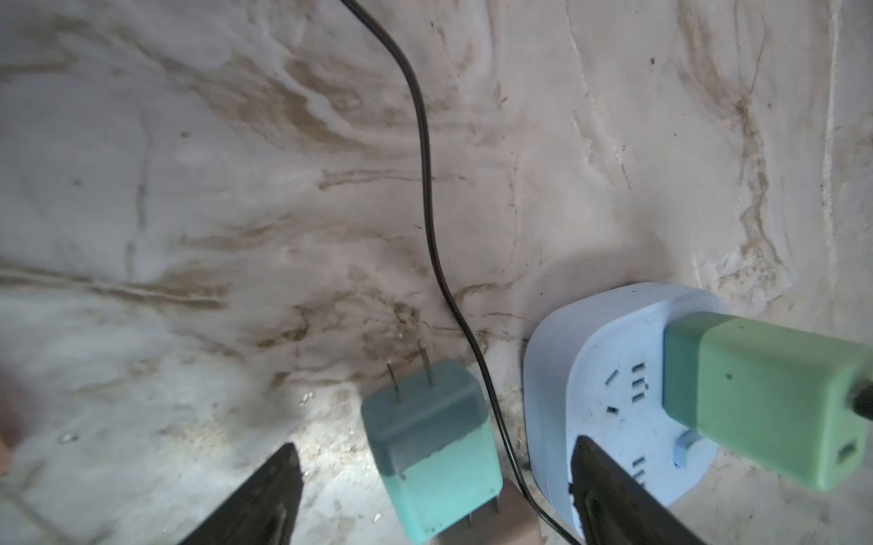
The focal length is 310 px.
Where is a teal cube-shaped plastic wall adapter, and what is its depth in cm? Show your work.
Position in the image: (425, 417)
Endpoints: (380, 474), (490, 426)
Apparent span = sqrt((490 - 380)^2 + (474 - 426)^2) = 120 px
Real span ≈ 3.9 cm
Depth = focal length * real span / apparent span = 310 * 3.9 / 120 = 10.1 cm
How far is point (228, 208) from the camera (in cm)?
9.2
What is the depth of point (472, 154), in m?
0.12
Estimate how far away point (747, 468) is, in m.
0.22
